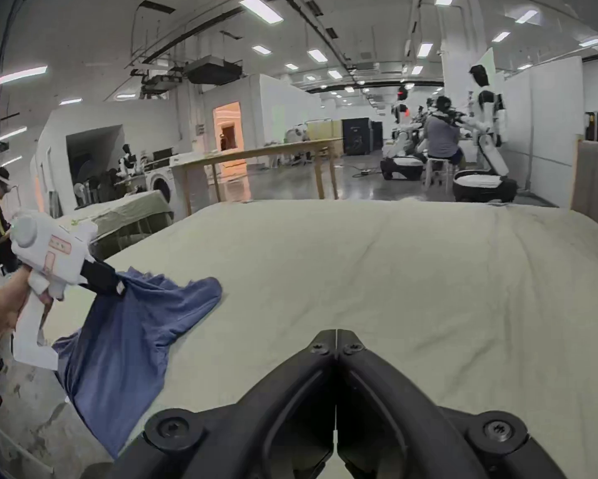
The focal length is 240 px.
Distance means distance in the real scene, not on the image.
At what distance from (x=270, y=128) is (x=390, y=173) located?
4.827m

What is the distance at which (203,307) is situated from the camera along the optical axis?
1.486 ft

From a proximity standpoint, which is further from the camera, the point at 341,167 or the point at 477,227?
the point at 341,167

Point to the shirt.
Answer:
(123, 345)

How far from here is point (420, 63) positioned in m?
5.677

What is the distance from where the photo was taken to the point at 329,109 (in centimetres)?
722.6

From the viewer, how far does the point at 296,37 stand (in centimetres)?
577.7

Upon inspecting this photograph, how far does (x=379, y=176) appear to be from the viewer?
4.072 m

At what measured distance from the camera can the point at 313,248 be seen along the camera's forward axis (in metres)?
0.655

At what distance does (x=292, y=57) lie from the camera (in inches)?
261.58

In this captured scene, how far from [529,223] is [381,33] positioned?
8485 mm

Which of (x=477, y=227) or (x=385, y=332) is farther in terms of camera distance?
(x=477, y=227)

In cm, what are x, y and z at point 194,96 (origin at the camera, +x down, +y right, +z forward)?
(-461.0, -366.6, 653.2)

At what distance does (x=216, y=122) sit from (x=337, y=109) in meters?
4.145

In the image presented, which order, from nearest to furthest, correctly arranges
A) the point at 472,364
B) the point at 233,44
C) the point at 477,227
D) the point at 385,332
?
the point at 472,364 → the point at 385,332 → the point at 477,227 → the point at 233,44

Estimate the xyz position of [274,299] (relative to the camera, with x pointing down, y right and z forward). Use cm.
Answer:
(12.0, -5.1, 46.3)

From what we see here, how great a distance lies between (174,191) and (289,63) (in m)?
7.259

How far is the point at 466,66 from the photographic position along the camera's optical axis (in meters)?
3.483
